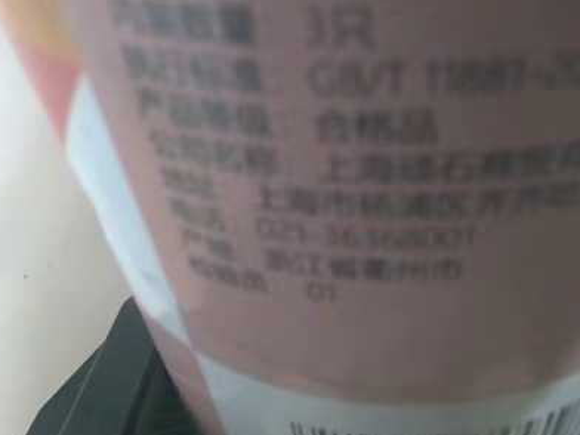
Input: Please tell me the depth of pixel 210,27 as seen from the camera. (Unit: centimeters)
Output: That's 4.2 cm.
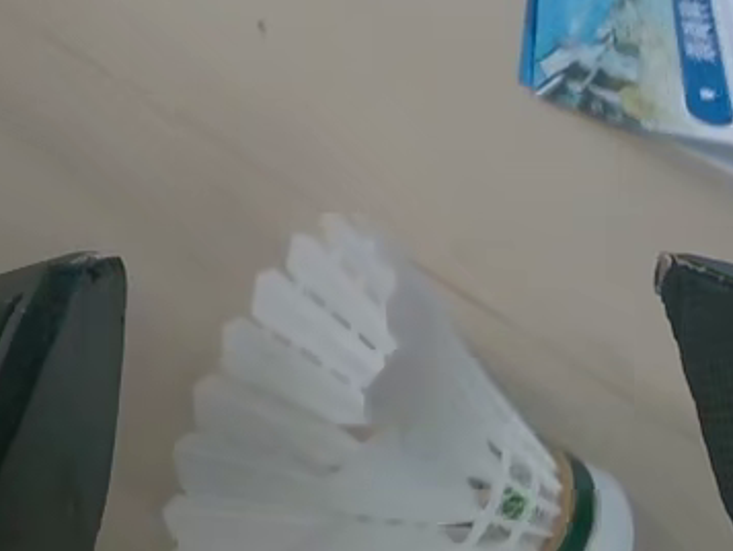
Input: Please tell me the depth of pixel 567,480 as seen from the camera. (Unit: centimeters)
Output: That's 16.4 cm.
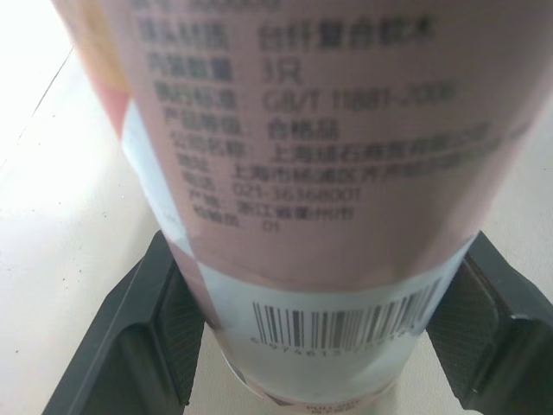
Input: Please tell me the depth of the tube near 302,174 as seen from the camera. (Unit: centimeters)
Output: That's 4.3 cm.
